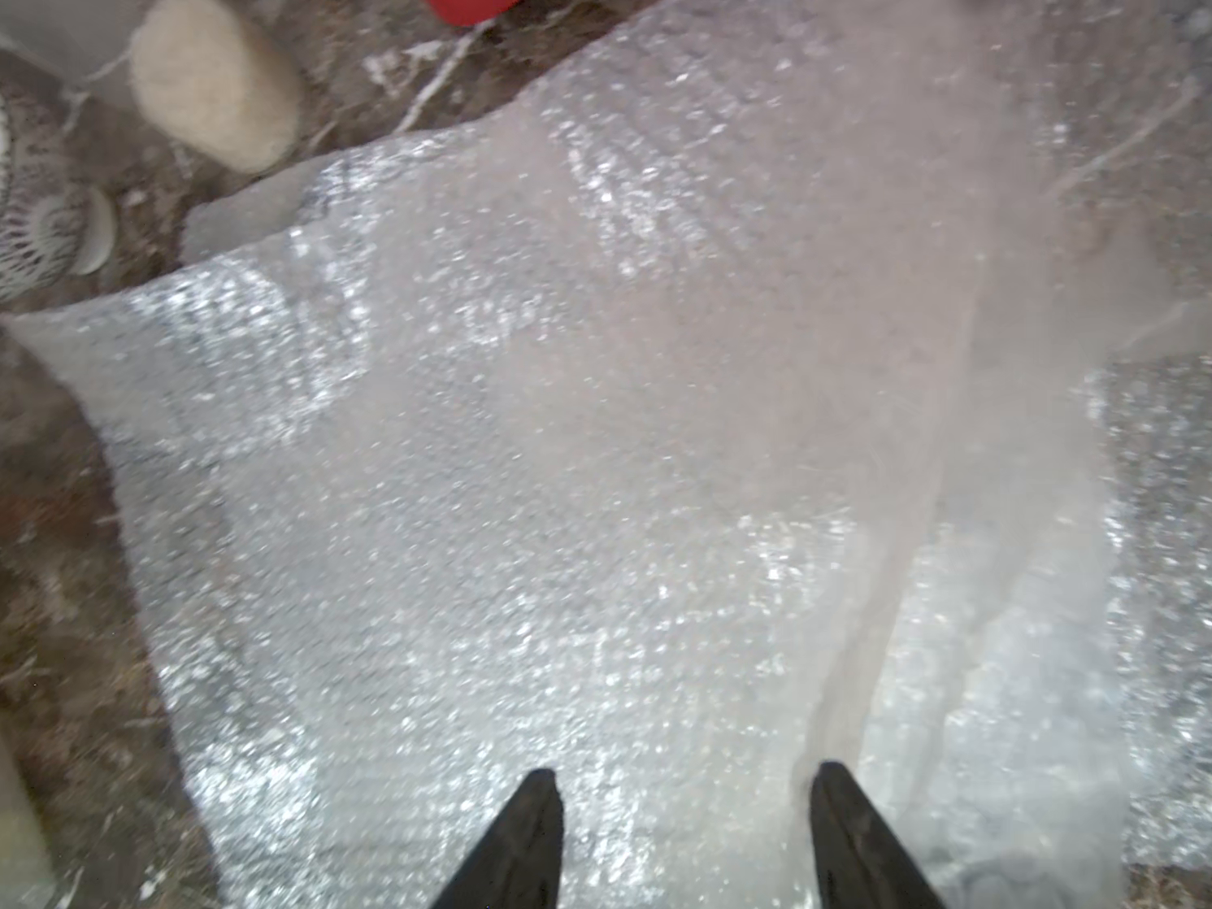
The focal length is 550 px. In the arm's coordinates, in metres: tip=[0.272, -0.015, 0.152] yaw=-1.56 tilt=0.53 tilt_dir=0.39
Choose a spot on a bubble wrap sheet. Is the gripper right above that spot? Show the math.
Bubble wrap sheet: at (782, 404)
Going straight down, the gripper lands at: (756, 626)
Gap right in the picture ≈ 0.011 m
Gap up in the picture ≈ 0.085 m
Picture right, in the arm's axes = (cos(yaw), sin(yaw)) = (cos(-1.56), sin(-1.56)) = (0.011, -1.000)
Picture up, in the arm's axes = (-sin(yaw), cos(yaw)) = (1.000, 0.011)
Move = gap right × picture right + gap up × picture up = 0.011 × (0.011, -1.000) + 0.085 × (1.000, 0.011) = (0.085, -0.010) m
Target = tip + move = (0.272, -0.015) + (0.085, -0.010) = (0.357, -0.025) m
Length of the move = √(0.085² + (-0.010)²) = 0.086 m
Lined up (within 0.02 m)? 0.086 ≥ 0.02, so no
